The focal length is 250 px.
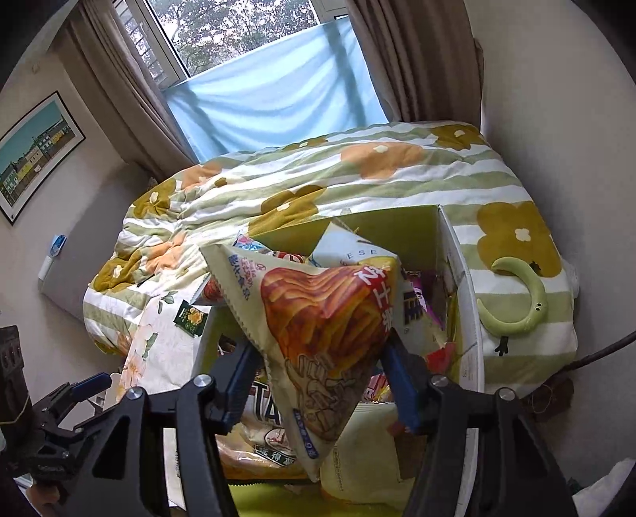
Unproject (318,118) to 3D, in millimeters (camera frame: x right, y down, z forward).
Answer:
(-1, -857, 1186)

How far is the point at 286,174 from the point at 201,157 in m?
0.942

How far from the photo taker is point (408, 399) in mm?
71

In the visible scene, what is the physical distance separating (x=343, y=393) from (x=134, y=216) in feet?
4.514

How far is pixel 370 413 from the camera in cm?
16.3

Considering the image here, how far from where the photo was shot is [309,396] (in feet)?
0.303

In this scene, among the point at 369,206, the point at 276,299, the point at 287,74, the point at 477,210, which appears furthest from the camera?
the point at 287,74

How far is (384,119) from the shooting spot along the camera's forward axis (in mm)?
1156

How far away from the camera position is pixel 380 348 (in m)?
0.102

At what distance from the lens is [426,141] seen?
2.566ft

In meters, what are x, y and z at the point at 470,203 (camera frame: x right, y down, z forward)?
(0.419, -0.184, 0.557)

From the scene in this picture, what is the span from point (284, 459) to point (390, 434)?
84mm

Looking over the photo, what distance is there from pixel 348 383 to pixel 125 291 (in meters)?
1.121

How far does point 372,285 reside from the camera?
97mm

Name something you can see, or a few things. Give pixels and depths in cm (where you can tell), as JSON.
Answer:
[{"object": "green crescent toy", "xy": [538, 293]}, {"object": "carton", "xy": [465, 318], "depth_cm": 16.4}]

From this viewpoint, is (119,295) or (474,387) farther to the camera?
(119,295)

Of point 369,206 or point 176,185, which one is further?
point 176,185

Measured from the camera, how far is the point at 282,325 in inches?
3.57
